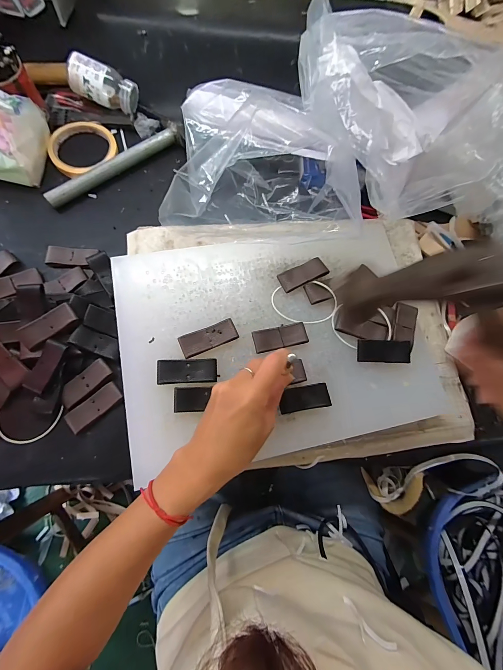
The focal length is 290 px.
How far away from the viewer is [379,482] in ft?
1.378

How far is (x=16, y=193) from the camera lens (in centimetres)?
40.3

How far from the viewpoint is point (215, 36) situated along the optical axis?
43.1 cm

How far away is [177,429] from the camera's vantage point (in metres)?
0.301

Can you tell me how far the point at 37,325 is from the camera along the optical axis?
13.04 inches

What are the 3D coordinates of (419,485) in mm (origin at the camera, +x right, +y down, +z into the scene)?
(229, 206, 394)

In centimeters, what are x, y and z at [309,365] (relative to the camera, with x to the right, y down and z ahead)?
(6.7, 3.5, 33.4)

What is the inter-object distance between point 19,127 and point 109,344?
29.5 centimetres

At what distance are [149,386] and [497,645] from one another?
0.595 meters

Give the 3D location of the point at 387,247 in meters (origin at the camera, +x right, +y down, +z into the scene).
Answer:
(0.187, -0.120, 0.397)

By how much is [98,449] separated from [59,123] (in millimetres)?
483

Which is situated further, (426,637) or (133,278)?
(133,278)

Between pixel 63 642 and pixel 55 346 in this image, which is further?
pixel 55 346

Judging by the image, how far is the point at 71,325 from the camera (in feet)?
1.114

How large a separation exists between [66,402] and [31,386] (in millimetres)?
39

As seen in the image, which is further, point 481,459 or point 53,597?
point 481,459

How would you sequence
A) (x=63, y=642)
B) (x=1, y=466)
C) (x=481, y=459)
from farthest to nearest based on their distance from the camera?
1. (x=481, y=459)
2. (x=1, y=466)
3. (x=63, y=642)

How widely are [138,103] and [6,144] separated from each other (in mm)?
203

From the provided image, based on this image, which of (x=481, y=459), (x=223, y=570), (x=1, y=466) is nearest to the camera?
(x=1, y=466)

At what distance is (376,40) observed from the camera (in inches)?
10.48

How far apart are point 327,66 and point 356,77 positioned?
3.4 centimetres

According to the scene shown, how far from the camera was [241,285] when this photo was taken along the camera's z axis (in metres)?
0.353

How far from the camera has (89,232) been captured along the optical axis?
39.9 centimetres
